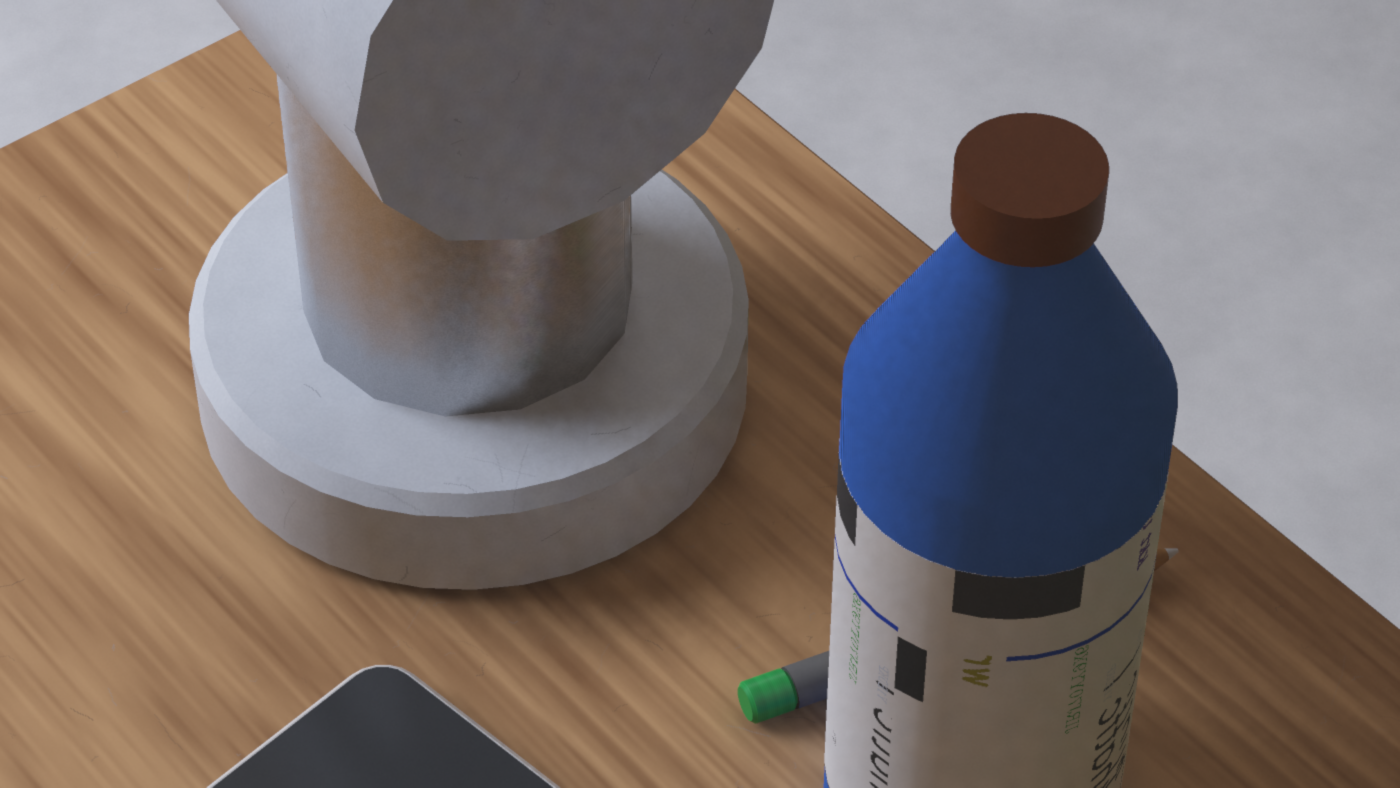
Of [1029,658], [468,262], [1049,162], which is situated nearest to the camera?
[1049,162]

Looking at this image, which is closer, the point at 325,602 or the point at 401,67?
the point at 401,67

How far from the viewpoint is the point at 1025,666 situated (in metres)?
0.729

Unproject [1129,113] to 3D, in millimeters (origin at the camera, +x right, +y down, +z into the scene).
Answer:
(235, -154, 1907)

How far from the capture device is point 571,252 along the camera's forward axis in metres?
0.831

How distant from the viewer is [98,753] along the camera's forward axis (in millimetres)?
829

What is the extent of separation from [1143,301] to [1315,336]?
0.295 feet

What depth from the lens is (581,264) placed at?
83.6 centimetres

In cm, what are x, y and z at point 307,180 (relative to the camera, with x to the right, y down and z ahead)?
(-9.3, -5.1, 82.4)

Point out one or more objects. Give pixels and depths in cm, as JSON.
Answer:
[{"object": "bottle", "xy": [999, 490], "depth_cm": 69.2}]

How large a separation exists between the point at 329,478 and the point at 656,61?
0.463 feet

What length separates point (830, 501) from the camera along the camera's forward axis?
88.5cm

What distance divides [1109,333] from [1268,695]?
0.600 ft

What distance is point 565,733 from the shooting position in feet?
2.734

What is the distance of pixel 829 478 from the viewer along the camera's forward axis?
89.0cm

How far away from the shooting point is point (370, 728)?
0.824 m

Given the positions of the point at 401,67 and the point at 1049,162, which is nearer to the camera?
the point at 1049,162

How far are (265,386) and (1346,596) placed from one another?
0.896 ft
